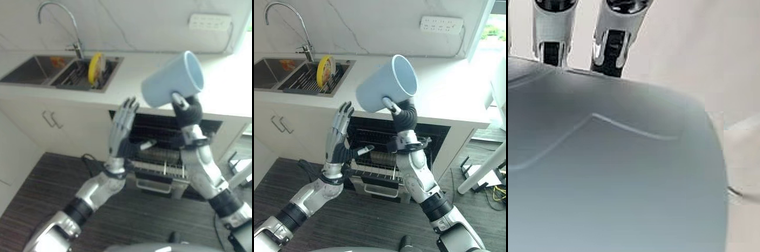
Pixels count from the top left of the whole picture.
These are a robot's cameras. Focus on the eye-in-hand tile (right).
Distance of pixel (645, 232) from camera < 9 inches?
yes
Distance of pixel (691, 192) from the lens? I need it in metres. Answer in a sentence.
From the viewpoint of this photo, pixel (691, 192) is 0.114 metres away.
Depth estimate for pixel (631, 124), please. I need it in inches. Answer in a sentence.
Pixel (631, 124) lies at roughly 4.5 inches from the camera.
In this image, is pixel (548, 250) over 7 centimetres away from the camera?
yes
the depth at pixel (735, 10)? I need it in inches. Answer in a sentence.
Along the camera's viewing axis, pixel (735, 10) is 35.0 inches out.
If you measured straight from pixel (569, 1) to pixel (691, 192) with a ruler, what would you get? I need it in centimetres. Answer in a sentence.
Taking depth into account, pixel (569, 1) and pixel (691, 192) are 7.5 centimetres apart.
